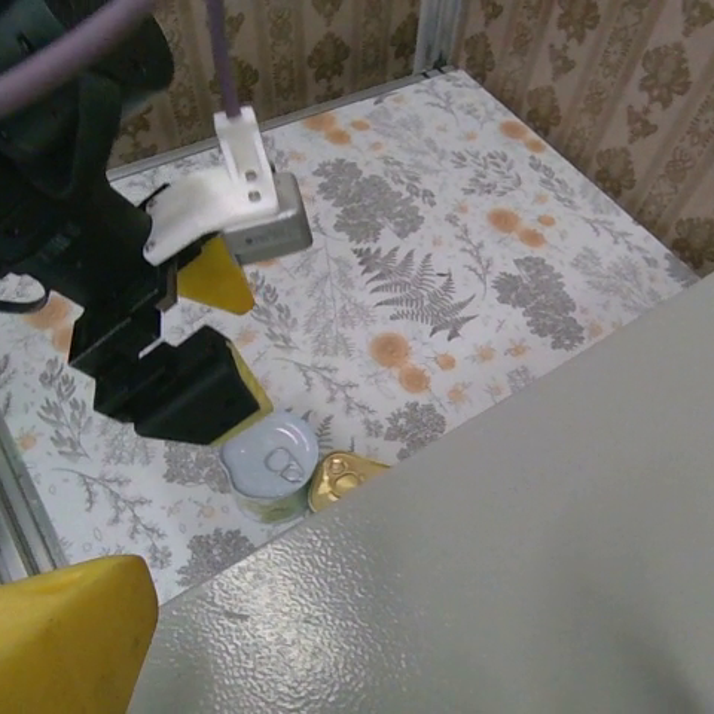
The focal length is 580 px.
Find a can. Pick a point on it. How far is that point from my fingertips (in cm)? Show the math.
Where the fingertips would meet: at (443, 577), depth ≈ 9.3 cm
Can: at (271, 460), depth ≈ 44.6 cm
Forward = object depth − fingertip depth = 44.6 − 9.3 = 35.3 cm
Right of the fingertips ≈ -12.7 cm
Down from the fingertips ≈ 4.4 cm
Total distance = √(forward² + right² + down²) = √(35.3² + (-12.7)² + 4.4²) = 37.8 cm
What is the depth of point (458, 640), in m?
0.131
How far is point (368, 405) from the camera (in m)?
0.550
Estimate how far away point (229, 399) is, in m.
0.286
